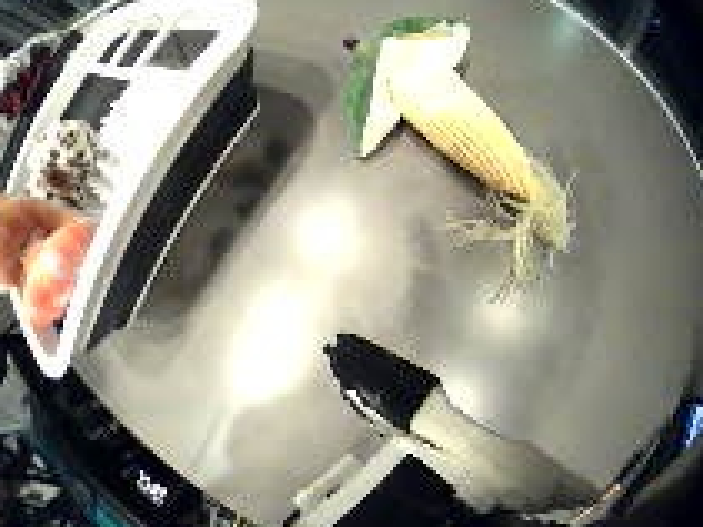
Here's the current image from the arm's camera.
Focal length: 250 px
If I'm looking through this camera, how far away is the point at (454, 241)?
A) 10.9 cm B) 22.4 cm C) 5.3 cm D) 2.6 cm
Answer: B)
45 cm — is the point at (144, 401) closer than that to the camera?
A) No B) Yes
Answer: B)
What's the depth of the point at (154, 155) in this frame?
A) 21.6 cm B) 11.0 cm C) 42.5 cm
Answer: B)
